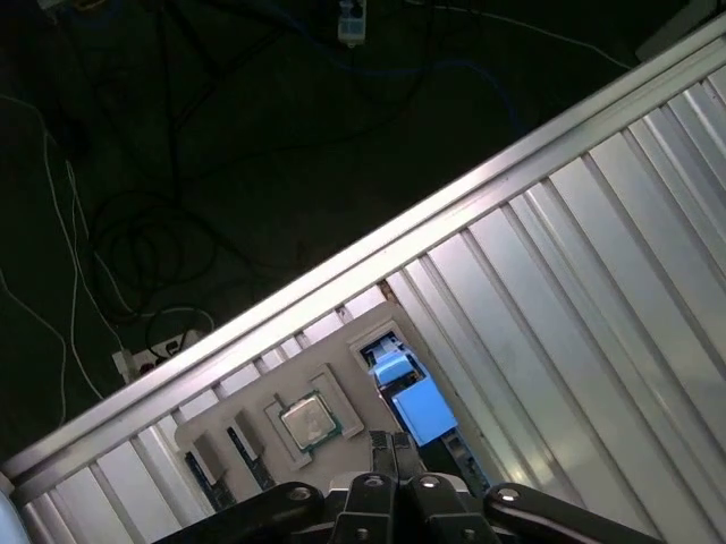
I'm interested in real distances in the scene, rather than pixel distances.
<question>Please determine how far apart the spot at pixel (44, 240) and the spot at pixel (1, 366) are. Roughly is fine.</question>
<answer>0.4 m.</answer>
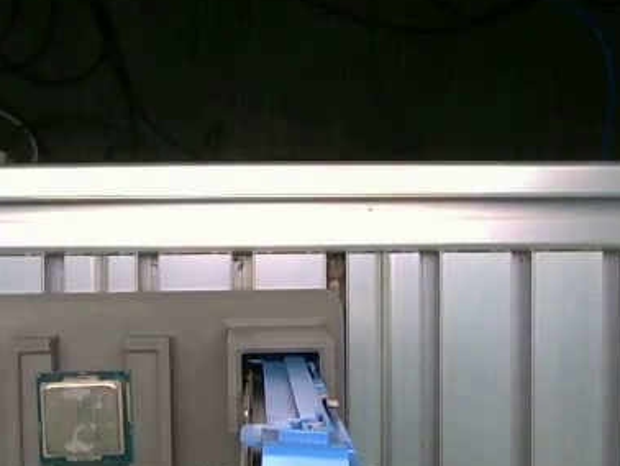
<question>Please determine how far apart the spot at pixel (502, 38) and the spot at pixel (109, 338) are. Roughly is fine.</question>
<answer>1.1 m.</answer>
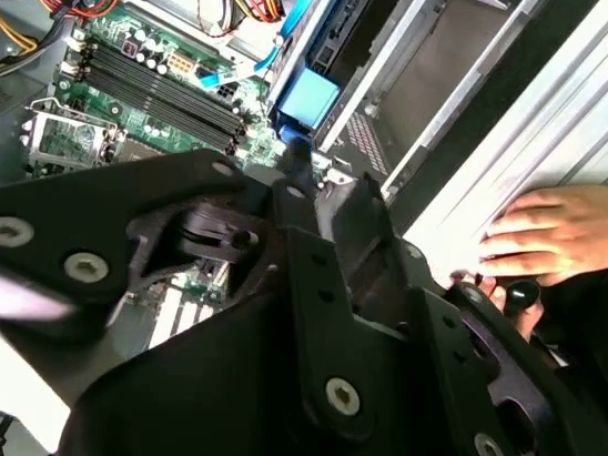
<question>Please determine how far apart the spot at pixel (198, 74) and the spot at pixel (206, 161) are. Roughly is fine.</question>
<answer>0.3 m.</answer>
